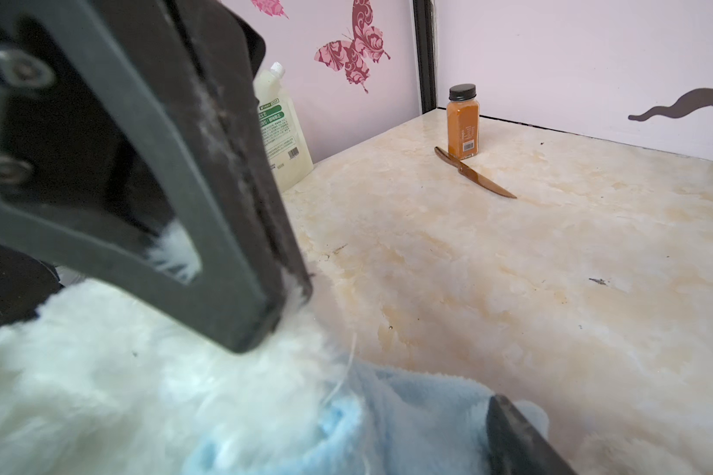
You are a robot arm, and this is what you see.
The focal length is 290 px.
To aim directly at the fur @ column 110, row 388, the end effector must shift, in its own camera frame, up.
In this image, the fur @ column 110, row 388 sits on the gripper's left.
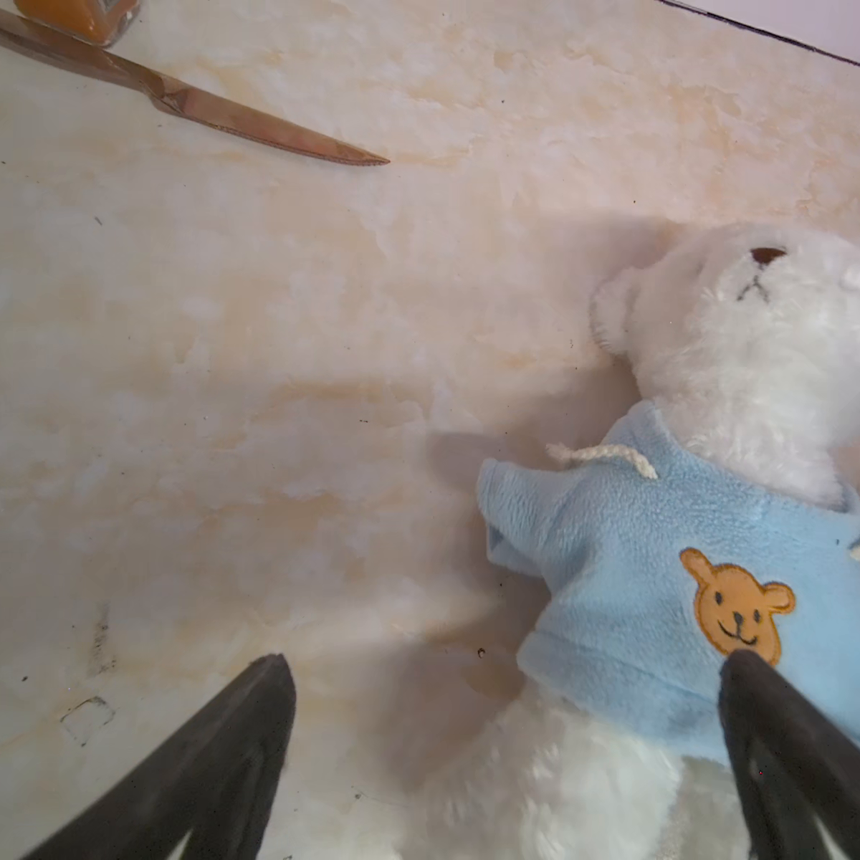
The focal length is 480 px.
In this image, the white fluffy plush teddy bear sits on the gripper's right.
